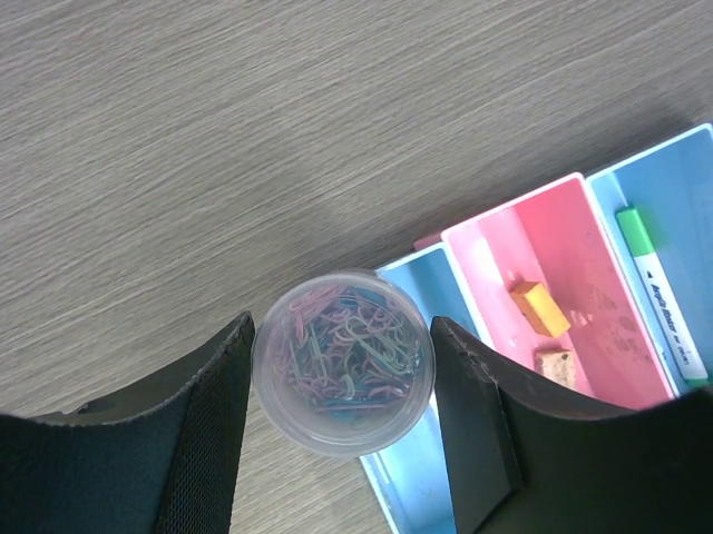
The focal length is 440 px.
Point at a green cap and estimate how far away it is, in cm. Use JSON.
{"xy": [632, 227], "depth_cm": 27.2}
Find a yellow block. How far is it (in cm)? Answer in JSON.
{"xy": [536, 303], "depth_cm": 24.9}
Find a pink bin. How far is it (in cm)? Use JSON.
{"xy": [543, 238], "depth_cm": 25.4}
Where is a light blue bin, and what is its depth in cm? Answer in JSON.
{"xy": [666, 180], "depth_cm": 24.6}
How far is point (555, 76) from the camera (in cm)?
28.1
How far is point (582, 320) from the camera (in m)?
0.253
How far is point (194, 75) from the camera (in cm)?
25.7
